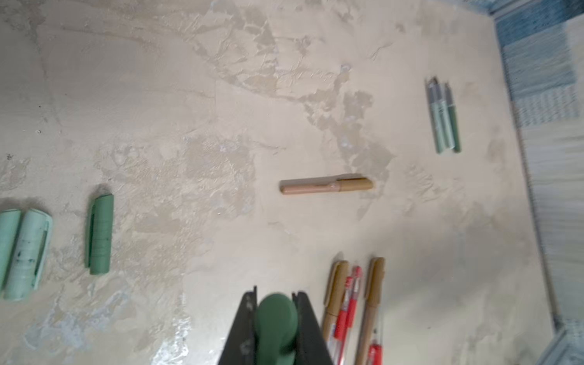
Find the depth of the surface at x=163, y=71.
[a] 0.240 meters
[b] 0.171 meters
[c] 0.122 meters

a

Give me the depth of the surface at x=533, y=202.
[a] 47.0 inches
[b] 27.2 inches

b

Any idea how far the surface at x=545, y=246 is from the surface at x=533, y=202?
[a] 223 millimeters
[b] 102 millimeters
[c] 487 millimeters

b

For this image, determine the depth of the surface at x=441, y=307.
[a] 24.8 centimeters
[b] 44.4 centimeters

b

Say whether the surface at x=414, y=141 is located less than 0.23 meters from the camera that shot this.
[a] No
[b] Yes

a

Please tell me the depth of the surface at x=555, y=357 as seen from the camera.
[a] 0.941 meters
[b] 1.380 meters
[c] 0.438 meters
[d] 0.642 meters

d

